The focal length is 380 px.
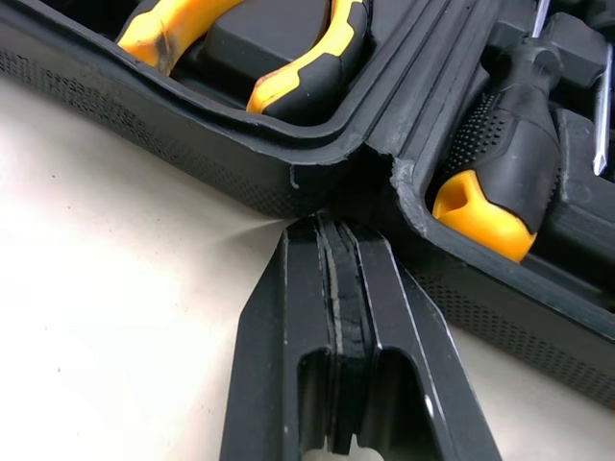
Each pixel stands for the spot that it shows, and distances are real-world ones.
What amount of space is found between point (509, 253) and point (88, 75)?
0.298 ft

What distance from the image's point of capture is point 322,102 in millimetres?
84

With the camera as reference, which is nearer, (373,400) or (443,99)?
(373,400)

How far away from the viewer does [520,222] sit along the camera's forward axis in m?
0.076

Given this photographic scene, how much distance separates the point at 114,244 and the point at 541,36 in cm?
14.5

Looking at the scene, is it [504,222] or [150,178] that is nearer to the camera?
[504,222]

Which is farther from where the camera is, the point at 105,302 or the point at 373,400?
the point at 105,302

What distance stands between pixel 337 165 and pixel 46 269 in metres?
0.071

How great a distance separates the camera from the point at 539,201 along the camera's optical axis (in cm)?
8.0

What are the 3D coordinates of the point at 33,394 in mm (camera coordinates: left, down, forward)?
(55, 33, 75)

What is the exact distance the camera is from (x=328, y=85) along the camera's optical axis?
0.084m

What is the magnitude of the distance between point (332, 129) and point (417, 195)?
0.020m

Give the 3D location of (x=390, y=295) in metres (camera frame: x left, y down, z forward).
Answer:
(-0.013, 0.010, 0.060)

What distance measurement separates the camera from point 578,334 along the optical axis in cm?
6.6

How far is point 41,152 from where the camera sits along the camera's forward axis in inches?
3.93

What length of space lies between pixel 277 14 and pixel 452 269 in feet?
0.271

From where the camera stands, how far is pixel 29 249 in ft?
0.287

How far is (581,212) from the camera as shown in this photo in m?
0.084

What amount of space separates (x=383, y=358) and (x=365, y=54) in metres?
0.073

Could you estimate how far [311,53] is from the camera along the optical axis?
3.38 inches

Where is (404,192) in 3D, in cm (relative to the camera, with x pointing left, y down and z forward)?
(-1.7, -0.7, 6.8)
